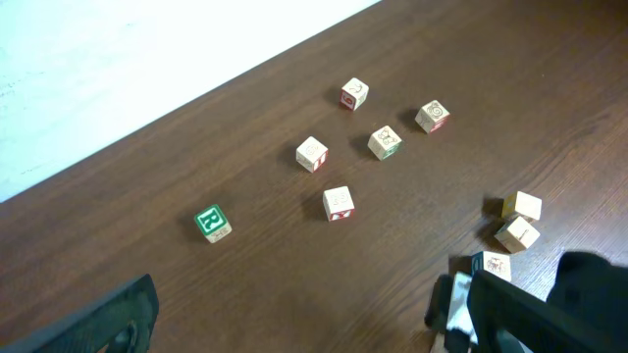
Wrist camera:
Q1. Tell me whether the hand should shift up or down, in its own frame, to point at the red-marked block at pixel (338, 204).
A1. Down.

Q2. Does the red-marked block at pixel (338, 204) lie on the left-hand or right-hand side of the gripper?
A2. Right.

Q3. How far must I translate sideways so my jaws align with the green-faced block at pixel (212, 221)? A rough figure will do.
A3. 120 mm left.

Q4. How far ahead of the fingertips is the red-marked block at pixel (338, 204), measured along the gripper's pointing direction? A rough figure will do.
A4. 263 mm.

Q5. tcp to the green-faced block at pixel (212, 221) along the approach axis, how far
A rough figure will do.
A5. 240 mm.

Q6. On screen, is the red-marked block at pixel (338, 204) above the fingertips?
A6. Yes.

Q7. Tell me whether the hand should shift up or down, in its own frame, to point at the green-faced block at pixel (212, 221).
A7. Down.

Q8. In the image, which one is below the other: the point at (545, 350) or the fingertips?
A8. The point at (545, 350).

